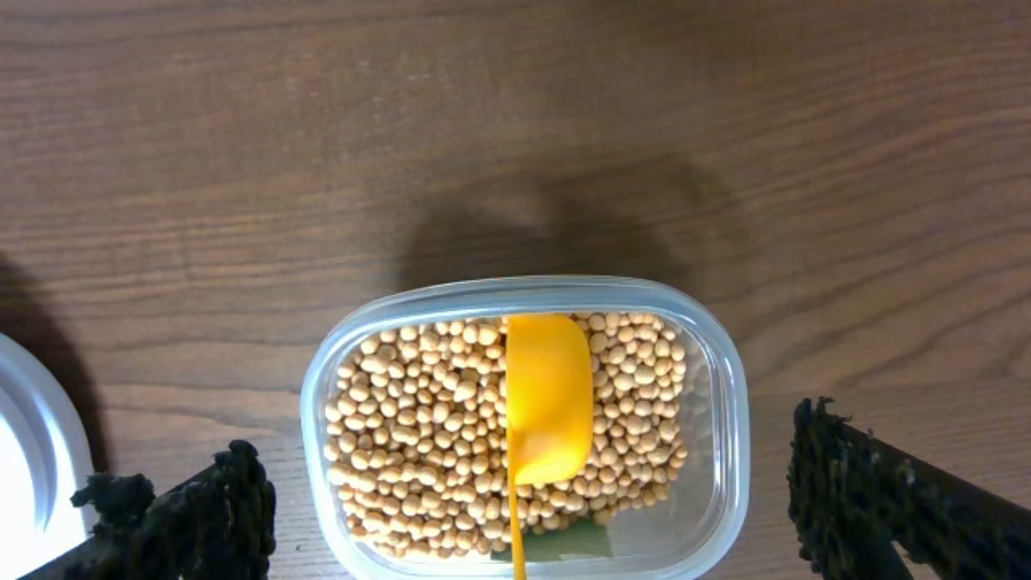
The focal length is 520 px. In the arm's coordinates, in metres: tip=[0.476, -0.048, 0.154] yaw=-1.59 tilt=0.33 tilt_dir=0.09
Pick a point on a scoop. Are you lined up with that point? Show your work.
Scoop: pixel (550, 403)
Going straight down, the gripper lands at: (521, 353)
Gap right in the image ≈ 0.010 m
Gap up in the image ≈ -0.019 m
Image right, in the arm's axes = (cos(yaw), sin(yaw)) = (cos(-1.59), sin(-1.59)) = (-0.019, -1.000)
Image up, in the arm's axes = (-sin(yaw), cos(yaw)) = (1.000, -0.019)
Move = gap right × image right + gap up × image up = 0.010 × (-0.019, -1.000) + (-0.019) × (1.000, -0.019) = (-0.019, -0.010) m
New position = tip + move = (0.476, -0.048) + (-0.019, -0.010) = (0.457, -0.058) m
Length of the move = √((-0.019)² + (-0.010)²) = 0.021 m
Lined up (within 0.02 m)? 0.021 ≥ 0.02, so no
